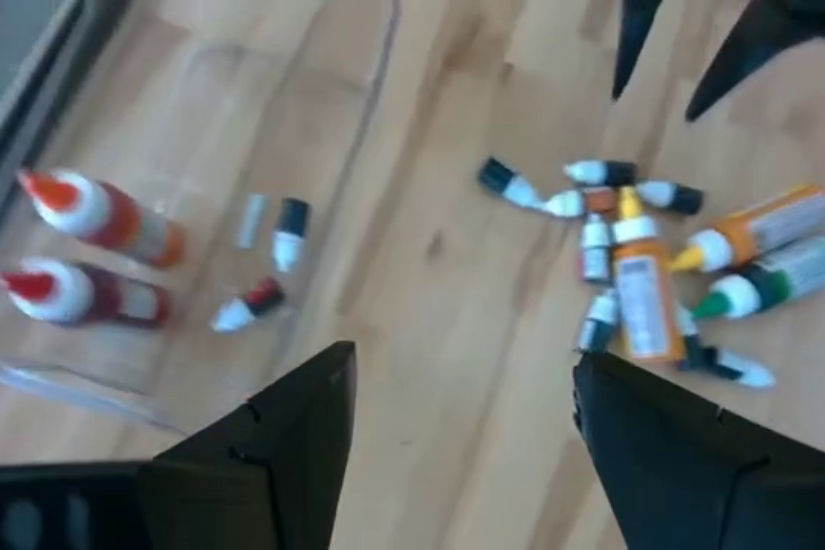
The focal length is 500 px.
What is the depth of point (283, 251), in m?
0.36
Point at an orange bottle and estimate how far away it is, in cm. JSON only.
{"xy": [643, 283], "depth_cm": 35.3}
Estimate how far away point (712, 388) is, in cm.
37.1
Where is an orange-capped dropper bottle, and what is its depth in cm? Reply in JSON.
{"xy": [83, 207], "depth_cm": 24.6}
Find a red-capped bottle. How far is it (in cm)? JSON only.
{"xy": [66, 292], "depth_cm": 24.0}
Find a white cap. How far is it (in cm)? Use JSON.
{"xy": [732, 284], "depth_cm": 36.2}
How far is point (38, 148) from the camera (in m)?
0.36
